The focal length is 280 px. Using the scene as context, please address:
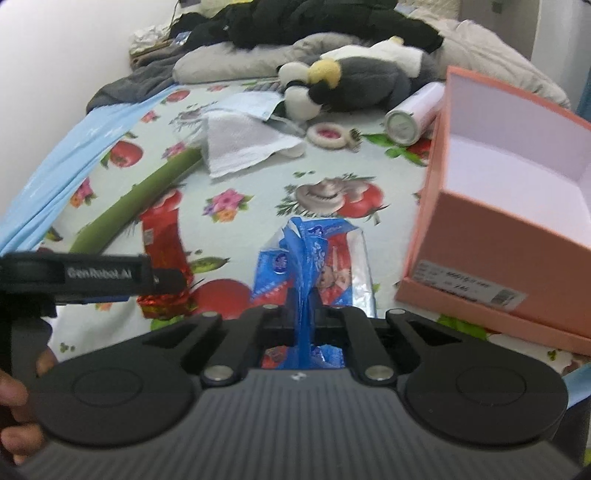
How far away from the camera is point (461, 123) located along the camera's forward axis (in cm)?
36.7

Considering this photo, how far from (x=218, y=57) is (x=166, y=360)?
2.600 ft

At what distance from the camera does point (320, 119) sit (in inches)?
17.01

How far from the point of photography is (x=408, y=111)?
0.339 meters

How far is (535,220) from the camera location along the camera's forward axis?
25.5 centimetres

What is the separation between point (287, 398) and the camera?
0.052m

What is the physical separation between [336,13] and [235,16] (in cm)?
27.4

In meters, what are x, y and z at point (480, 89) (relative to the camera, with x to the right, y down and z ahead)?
(0.275, -0.214, 0.310)

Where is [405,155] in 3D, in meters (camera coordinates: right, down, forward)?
(0.151, -0.105, 0.361)

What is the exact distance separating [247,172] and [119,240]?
0.191 meters

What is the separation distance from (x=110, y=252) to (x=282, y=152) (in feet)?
0.873

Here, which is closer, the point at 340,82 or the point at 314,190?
the point at 314,190

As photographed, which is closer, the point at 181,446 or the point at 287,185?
the point at 181,446

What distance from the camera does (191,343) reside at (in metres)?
0.072

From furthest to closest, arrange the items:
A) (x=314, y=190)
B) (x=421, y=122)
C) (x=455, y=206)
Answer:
1. (x=421, y=122)
2. (x=314, y=190)
3. (x=455, y=206)

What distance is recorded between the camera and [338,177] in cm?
33.4

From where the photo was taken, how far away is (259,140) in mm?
368

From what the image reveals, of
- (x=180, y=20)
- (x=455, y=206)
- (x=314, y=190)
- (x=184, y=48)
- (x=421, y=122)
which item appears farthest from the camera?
(x=180, y=20)

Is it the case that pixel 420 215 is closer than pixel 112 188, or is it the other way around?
pixel 420 215

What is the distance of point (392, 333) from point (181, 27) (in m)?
2.016

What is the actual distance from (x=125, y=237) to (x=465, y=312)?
0.369m

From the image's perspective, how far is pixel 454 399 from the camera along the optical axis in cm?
4.6

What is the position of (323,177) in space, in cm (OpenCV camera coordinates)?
(2.9, -6.5, 33.6)
